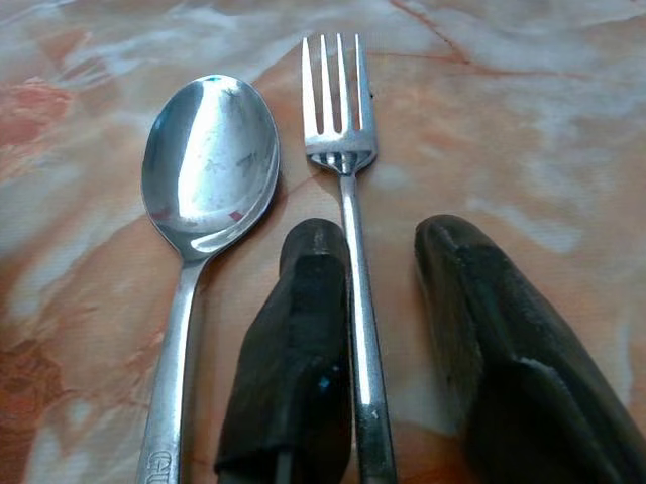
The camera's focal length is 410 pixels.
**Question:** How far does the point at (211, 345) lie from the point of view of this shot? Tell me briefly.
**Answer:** 3.9 in, roughly.

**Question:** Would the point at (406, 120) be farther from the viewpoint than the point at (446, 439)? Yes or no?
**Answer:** Yes

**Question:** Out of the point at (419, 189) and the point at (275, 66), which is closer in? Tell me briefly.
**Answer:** Should be the point at (419, 189).

